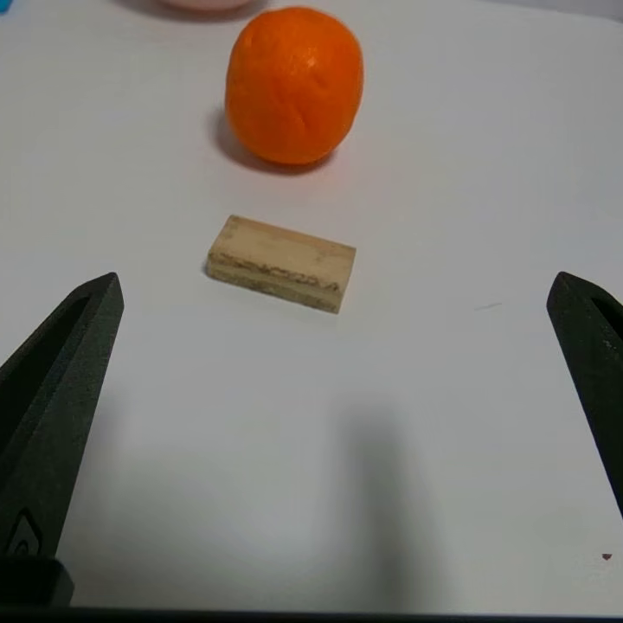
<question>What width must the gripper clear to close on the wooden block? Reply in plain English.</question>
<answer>Maybe 3.2 cm.</answer>
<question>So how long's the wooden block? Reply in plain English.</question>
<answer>My estimate is 6.3 cm.</answer>
